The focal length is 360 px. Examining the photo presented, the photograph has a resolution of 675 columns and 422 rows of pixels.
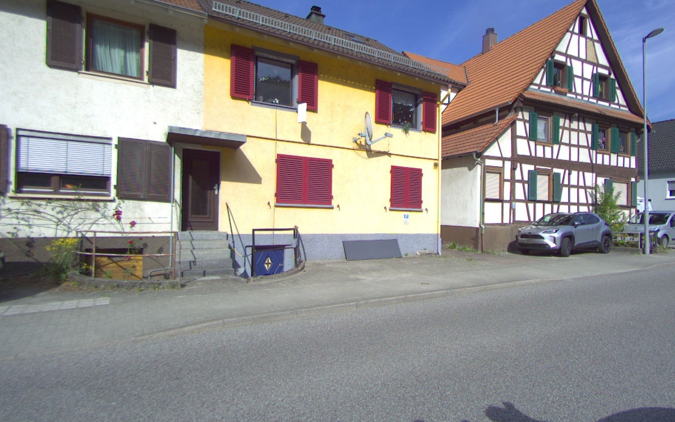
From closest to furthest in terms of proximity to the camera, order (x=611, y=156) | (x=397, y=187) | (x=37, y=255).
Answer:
1. (x=37, y=255)
2. (x=397, y=187)
3. (x=611, y=156)

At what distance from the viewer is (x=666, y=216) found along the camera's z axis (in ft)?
53.7

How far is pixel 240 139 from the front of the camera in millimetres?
8137

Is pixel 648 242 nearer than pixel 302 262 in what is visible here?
No

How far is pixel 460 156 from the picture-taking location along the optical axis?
14926 mm

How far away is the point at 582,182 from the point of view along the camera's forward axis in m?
16.9

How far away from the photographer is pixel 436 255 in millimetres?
11280

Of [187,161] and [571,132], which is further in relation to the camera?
[571,132]

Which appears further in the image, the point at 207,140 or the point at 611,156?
the point at 611,156

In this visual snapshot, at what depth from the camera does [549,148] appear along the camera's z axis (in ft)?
52.1

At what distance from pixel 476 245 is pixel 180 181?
10780 mm

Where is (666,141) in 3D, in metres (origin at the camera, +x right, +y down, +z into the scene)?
(25.16, -5.13, 27.25)

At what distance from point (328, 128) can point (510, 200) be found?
351 inches

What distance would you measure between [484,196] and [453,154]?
219 cm

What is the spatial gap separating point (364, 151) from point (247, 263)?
15.2ft

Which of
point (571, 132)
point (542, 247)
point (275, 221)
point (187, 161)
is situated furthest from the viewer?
point (571, 132)

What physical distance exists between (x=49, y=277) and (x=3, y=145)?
262 centimetres

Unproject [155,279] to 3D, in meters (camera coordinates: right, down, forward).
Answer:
(-3.90, 1.40, 7.78)

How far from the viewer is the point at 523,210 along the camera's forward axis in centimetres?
1532

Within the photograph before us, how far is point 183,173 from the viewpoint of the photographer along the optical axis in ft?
29.1

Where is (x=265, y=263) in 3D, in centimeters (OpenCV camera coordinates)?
(-194, 136, 969)

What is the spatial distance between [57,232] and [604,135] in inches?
858

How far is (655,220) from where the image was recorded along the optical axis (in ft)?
52.2
